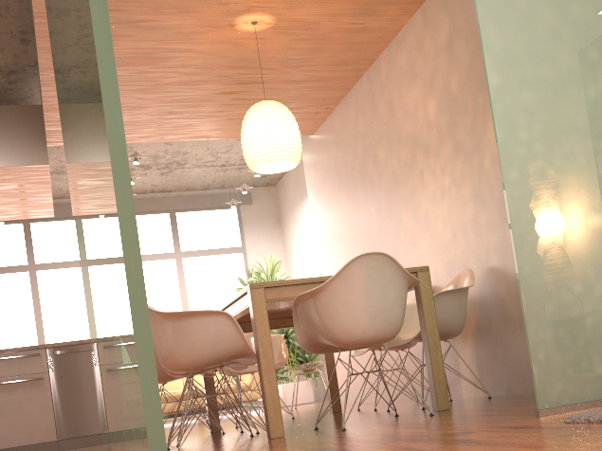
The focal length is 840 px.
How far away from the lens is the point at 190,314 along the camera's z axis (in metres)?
4.33

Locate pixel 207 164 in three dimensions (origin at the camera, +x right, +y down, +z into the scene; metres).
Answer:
(-1.26, -0.81, 11.65)

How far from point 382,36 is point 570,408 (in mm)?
4116

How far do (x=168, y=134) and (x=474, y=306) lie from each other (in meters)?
3.83

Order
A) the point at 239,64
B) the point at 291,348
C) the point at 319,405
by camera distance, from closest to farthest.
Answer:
the point at 239,64 < the point at 319,405 < the point at 291,348

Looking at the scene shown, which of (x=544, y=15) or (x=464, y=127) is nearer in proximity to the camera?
(x=544, y=15)

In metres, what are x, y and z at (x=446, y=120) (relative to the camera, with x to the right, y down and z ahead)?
(1.01, -0.72, 5.87)

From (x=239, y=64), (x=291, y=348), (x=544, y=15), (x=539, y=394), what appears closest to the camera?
(x=539, y=394)

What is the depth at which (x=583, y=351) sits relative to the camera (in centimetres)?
317

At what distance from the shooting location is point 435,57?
19.6 feet

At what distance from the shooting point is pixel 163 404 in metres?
10.4

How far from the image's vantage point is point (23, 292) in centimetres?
1203

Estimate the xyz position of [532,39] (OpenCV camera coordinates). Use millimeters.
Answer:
(925, -739, 3402)

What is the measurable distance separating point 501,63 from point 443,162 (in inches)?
104

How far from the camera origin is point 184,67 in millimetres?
6721

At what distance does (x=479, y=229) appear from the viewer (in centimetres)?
551

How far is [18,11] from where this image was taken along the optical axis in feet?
22.5

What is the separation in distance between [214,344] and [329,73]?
3471mm

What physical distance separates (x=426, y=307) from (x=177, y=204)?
8.64 m

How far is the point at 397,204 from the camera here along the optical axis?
681 cm

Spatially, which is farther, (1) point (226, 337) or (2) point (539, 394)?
(1) point (226, 337)

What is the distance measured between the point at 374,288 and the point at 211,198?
8968 mm
